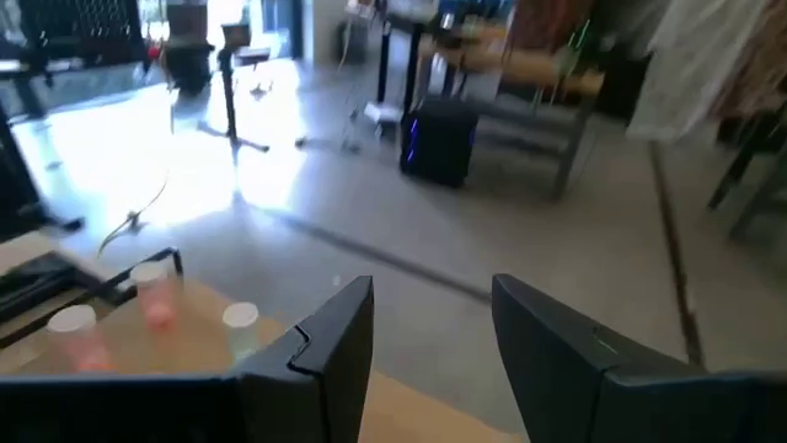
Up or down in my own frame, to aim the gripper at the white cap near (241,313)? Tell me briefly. You'd move down.
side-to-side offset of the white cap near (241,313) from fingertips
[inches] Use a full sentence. The sideways correction needed to align the end effector with the white cap near (241,313) is 5.4 in left.
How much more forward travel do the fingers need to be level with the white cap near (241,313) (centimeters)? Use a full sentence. Depth-wise, along the approach, the white cap near (241,313) lies in front of the fingers by 17.4 cm.
